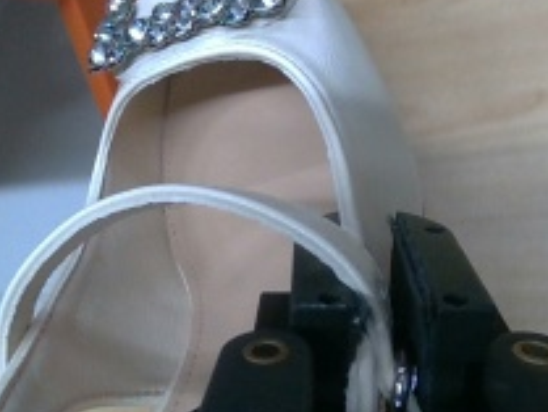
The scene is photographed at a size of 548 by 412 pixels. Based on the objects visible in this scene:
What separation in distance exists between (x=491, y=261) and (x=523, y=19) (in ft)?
0.327

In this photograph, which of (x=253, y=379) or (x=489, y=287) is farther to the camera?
(x=489, y=287)

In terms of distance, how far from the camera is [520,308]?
0.179 meters

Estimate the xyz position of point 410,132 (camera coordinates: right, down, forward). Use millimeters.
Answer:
(53, -28, 220)

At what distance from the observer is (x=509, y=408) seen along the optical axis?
0.203 feet

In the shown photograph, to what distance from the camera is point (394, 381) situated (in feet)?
0.272

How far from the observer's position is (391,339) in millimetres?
87

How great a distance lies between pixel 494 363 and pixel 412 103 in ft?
0.553

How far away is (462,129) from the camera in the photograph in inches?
8.35

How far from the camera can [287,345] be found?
0.074 m

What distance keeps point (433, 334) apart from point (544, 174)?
0.144m

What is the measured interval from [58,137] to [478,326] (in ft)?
0.811

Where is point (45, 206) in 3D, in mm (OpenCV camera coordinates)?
(-102, 0, 264)

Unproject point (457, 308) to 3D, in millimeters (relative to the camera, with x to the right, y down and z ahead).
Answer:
(24, 13, 73)

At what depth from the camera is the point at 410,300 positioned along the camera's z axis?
8.3cm

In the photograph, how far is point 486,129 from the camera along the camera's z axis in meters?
0.209

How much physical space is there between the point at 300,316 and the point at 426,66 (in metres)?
0.175

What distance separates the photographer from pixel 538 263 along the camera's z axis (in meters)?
0.183
